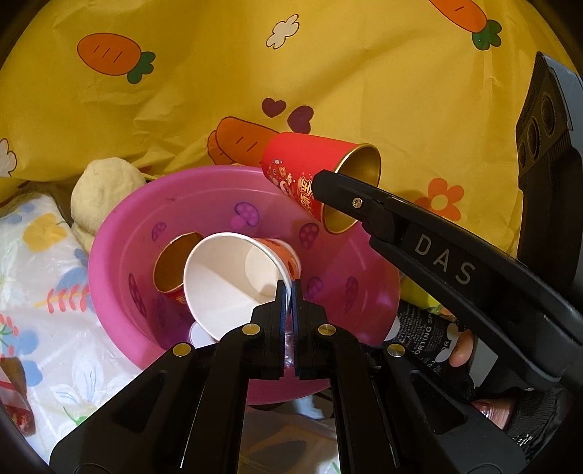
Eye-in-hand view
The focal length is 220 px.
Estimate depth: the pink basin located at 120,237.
Its depth is about 136 mm.
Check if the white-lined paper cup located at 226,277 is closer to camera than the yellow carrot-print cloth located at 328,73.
Yes
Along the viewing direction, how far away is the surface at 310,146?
The surface at 310,146 sits about 150 mm away.
